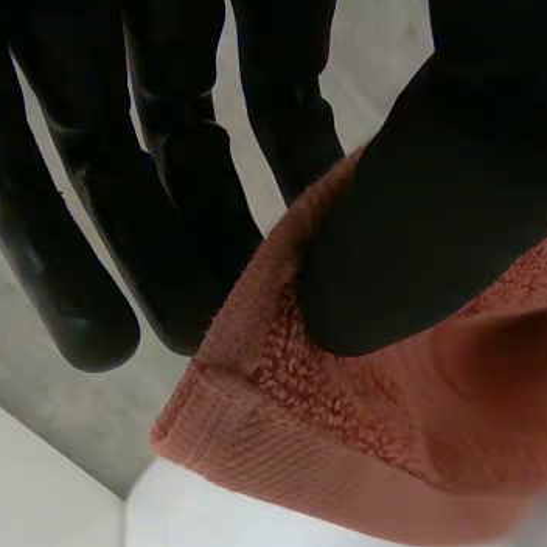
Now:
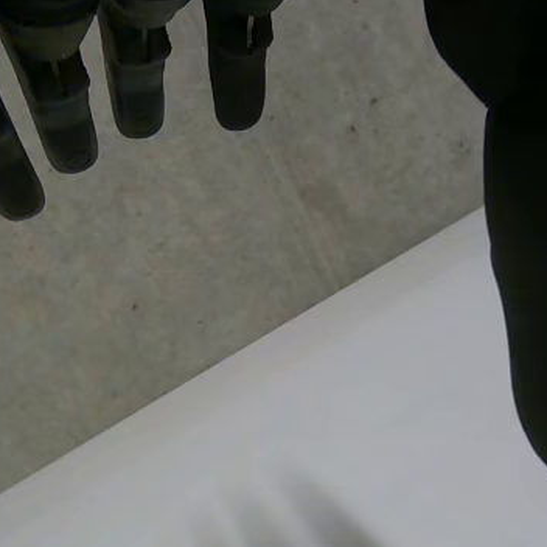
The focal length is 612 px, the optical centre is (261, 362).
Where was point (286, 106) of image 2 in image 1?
[346, 28]
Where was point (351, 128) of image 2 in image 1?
[409, 30]
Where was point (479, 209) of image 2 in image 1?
hidden
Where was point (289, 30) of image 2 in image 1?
out of view
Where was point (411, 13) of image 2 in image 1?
out of view
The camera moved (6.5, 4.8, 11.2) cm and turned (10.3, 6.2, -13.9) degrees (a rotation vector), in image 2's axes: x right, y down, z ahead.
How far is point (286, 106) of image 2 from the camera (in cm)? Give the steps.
In image 1: (346, 28)
Lens distortion: small
Corrected for the turn = (346, 28) rotated by (-10.3, -6.2, 13.9) degrees = (334, 181)
Disparity in y = 181 - 106 = 75 px
Pixels from centre = 181 - 362 = -181 px
Depth = (focal length · move down - pixels from centre · move ahead) / disparity = (612 · 4.8 - (-181) · 11.2) / 75 = (2937.6 - (-2027.2)) / 75 = 4964.8 / 75 = 66.2 cm
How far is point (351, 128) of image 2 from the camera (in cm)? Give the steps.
In image 1: (409, 30)
Lens distortion: small
Corrected for the turn = (409, 30) rotated by (-10.3, -6.2, 13.9) degrees = (389, 199)
Disparity in y = 199 - 128 = 71 px
Pixels from centre = 199 - 362 = -163 px
Depth = (focal length · move down - pixels from centre · move ahead) / disparity = (612 · 4.8 - (-163) · 11.2) / 71 = (2937.6 - (-1825.6)) / 71 = 4763.2 / 71 = 67.1 cm
